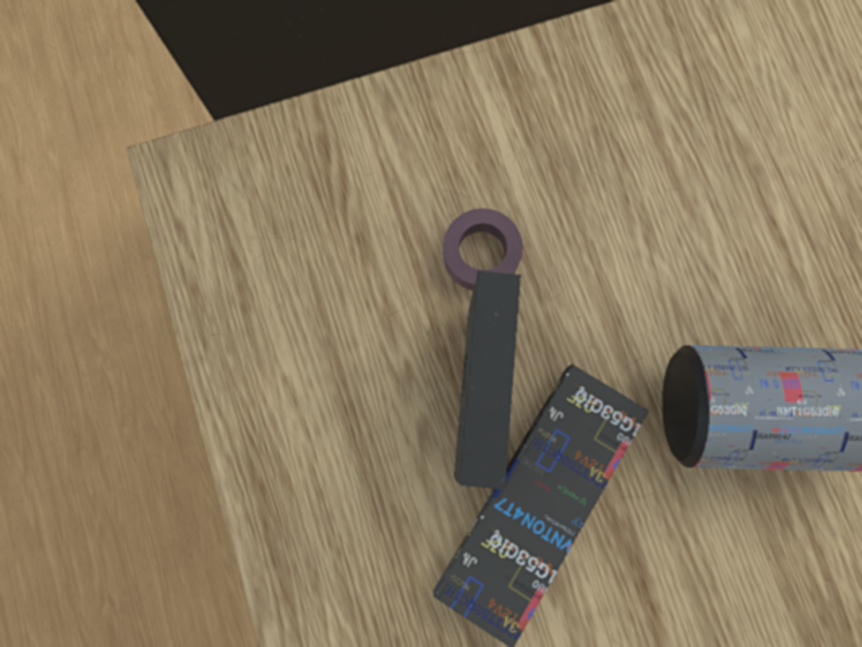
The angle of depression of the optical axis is 80°.
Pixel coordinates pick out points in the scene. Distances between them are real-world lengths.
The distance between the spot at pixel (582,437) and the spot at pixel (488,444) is 0.105 meters.
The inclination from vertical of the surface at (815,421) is 75°.
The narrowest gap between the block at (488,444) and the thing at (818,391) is 0.106 meters.
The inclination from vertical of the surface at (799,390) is 78°.
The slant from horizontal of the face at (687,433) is 90°.
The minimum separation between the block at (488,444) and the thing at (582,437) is 0.005 meters.
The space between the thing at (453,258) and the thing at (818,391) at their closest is 0.113 meters.
